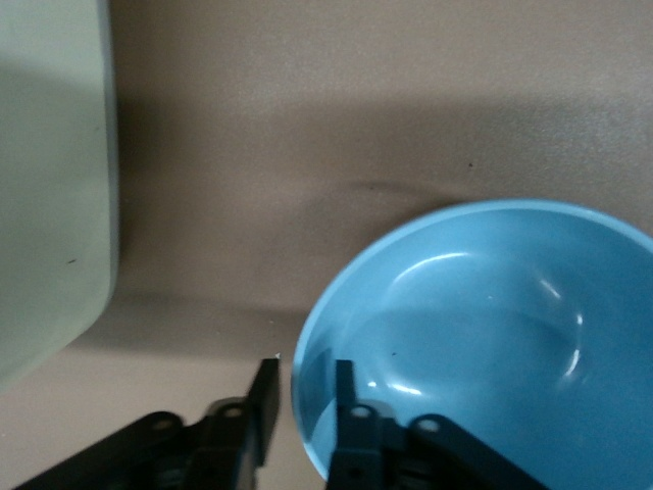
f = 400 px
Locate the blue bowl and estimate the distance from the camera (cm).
(x=490, y=338), 16 cm

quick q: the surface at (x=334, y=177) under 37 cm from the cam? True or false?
True.

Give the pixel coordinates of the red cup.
This image doesn't seem to have a red cup in it.

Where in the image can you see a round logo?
I can't answer that: there isn't a round logo in the photo.

